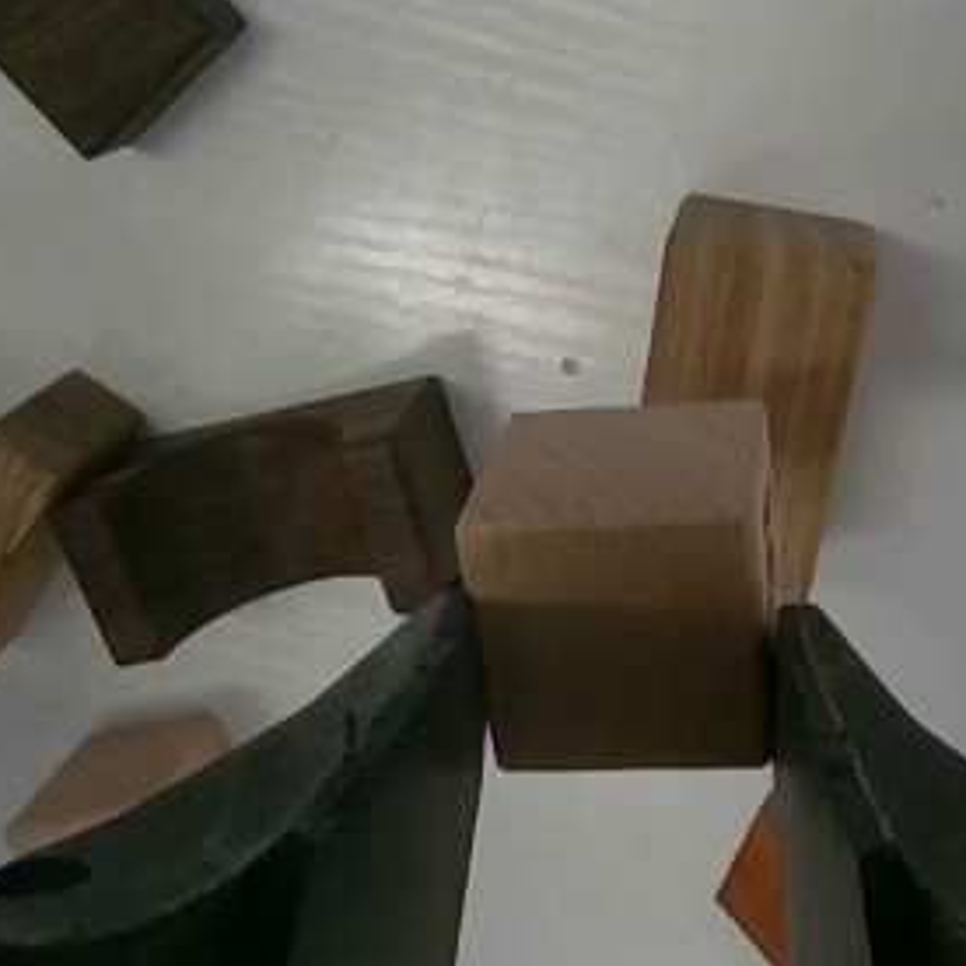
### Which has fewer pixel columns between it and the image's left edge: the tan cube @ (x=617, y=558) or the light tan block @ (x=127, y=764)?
the light tan block

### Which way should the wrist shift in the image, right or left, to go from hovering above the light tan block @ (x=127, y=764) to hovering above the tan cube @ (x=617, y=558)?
right

